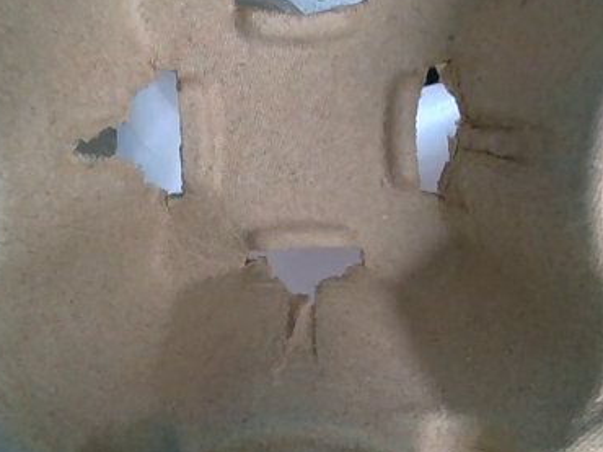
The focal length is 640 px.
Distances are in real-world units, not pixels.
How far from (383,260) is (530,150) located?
0.032m

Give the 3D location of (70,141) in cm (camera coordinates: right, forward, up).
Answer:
(-3.3, 9.0, 1.2)

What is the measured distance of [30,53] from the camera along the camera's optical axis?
0.270ft

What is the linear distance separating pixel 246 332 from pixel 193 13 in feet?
0.159

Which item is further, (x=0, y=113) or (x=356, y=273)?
(x=356, y=273)

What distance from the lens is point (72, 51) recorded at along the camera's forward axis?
87mm

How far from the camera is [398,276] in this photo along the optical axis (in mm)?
107

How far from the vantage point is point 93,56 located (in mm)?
89

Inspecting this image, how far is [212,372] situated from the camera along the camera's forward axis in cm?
9.6

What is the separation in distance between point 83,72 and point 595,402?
0.263 ft

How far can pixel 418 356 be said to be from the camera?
96 millimetres

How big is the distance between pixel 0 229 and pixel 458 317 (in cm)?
6.6

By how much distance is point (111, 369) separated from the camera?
95mm

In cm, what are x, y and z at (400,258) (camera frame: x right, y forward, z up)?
(1.6, 10.7, -0.6)

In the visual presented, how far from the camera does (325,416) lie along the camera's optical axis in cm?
8.7

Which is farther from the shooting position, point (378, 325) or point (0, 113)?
point (378, 325)

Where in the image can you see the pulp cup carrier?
(292, 132)
